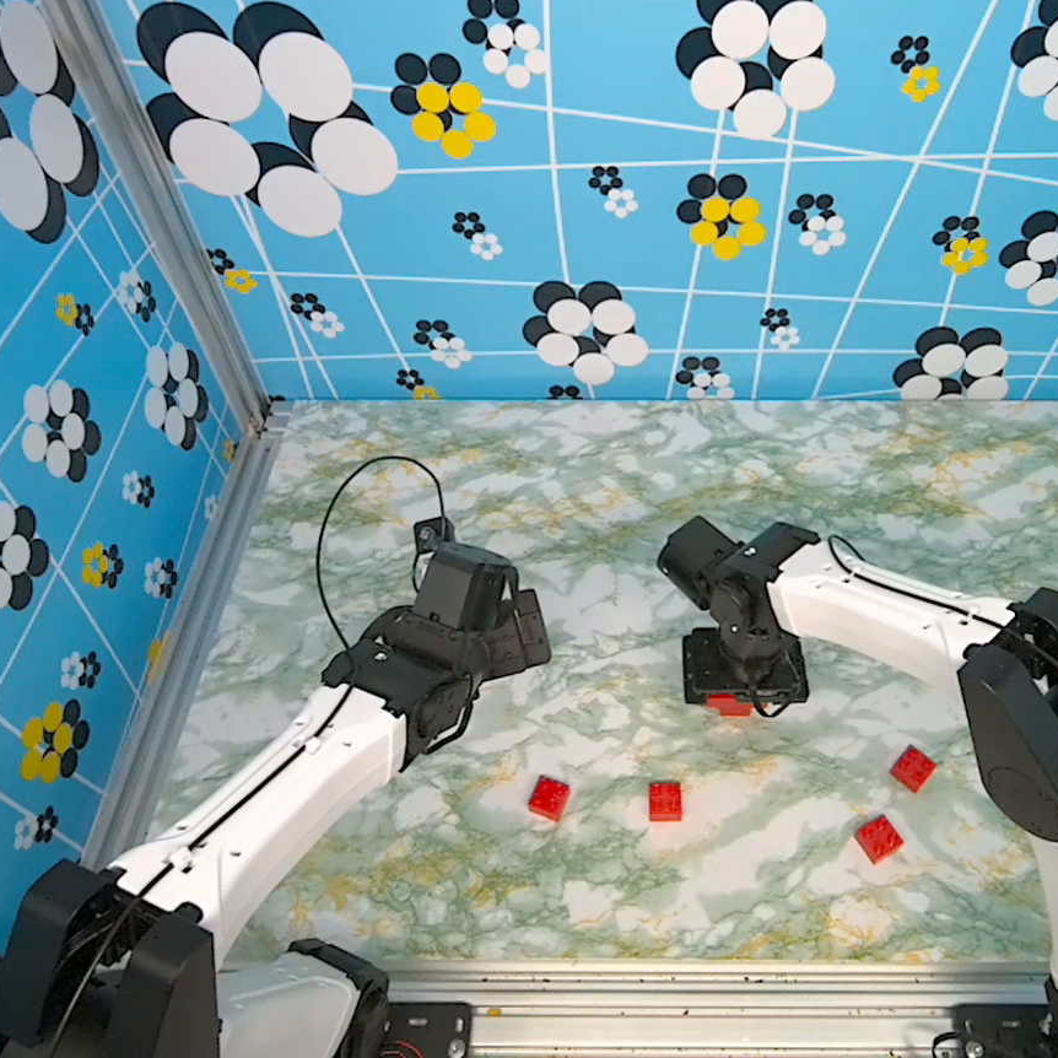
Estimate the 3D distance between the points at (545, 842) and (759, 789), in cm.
21.5
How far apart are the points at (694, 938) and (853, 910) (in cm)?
15.0
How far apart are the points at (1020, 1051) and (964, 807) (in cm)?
20.7
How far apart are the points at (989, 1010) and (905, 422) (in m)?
0.705
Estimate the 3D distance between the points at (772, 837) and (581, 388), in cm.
64.4
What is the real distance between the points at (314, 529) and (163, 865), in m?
0.693
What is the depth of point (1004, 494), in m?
1.137
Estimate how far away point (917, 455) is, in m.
1.179
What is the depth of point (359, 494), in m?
1.139
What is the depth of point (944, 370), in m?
1.218
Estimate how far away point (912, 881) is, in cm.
84.1
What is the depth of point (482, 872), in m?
0.847
